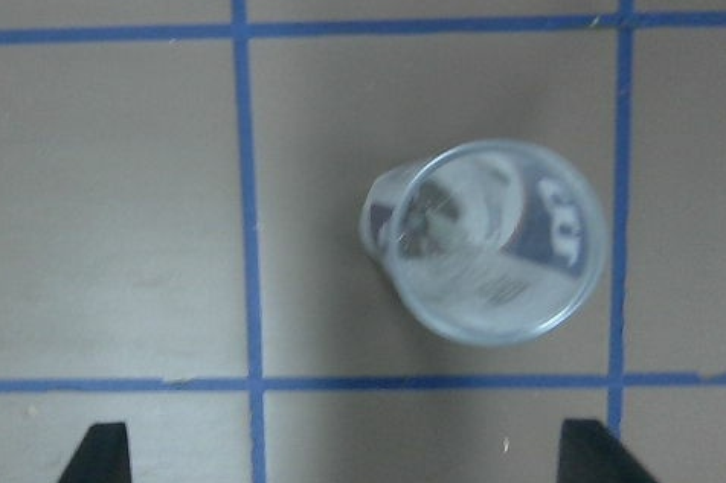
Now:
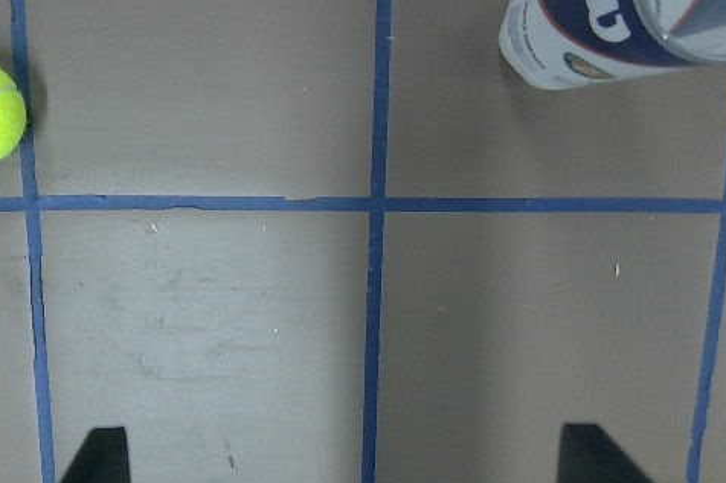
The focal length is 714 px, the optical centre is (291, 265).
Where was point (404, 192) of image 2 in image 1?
[282, 373]
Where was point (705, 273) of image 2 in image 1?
hidden
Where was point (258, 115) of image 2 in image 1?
[131, 300]
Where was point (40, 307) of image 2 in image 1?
out of view
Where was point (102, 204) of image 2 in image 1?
out of view
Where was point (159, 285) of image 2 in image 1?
[40, 467]
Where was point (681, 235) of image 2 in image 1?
[567, 410]
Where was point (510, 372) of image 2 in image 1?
out of view
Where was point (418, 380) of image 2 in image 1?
out of view
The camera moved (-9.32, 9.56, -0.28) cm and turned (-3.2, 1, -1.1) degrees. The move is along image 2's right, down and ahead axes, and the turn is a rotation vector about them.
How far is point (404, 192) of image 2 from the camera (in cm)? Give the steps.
Same point in image 1: (282, 373)
Lens distortion: small
With the camera's turn undone = (282, 373) rotated by (3.2, -1, 1.1) degrees = (268, 332)
Parallax in y = 332 − 192 = 140 px
Pixels from centre = 332 − 265 = 67 px
Depth = (focal length × move down − pixels from centre × move ahead) / parallax = (714 × 9.56 − 67 × (-0.28)) / 140 = (6825.84 − (-18.76)) / 140 = 6844.6 / 140 = 48.9 cm
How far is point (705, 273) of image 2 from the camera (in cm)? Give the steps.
Same point in image 1: hidden, so can't triangulate
Depth by eye ≈ 49.6 cm
